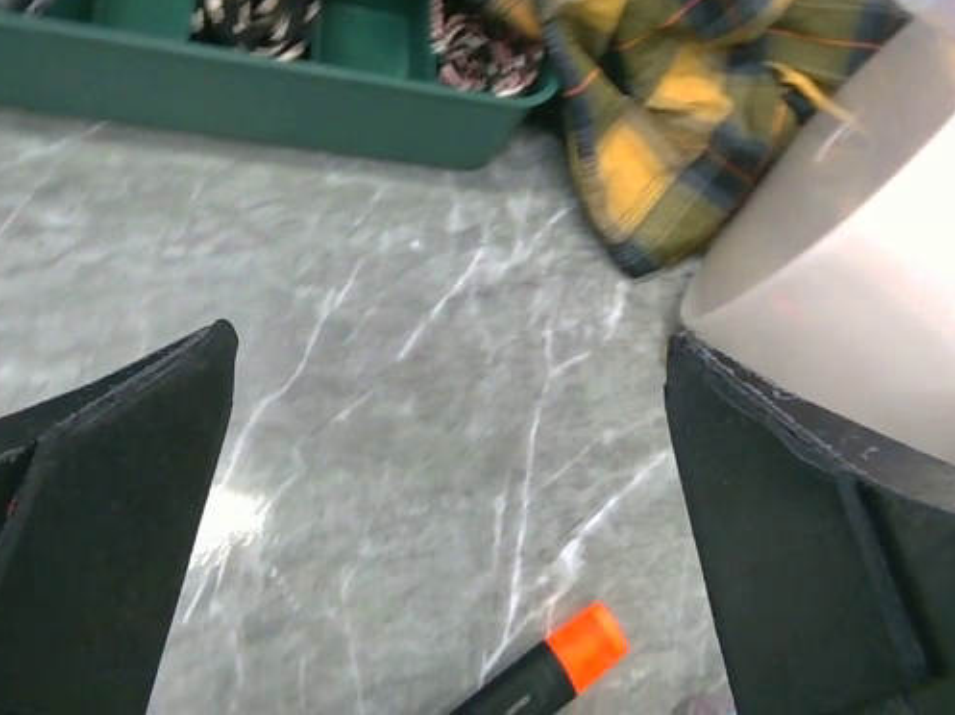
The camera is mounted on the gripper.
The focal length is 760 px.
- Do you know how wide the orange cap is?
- 0.033m
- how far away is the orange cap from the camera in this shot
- 0.343m
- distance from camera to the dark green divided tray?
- 0.331m
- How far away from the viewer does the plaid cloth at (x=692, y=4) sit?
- 0.410m
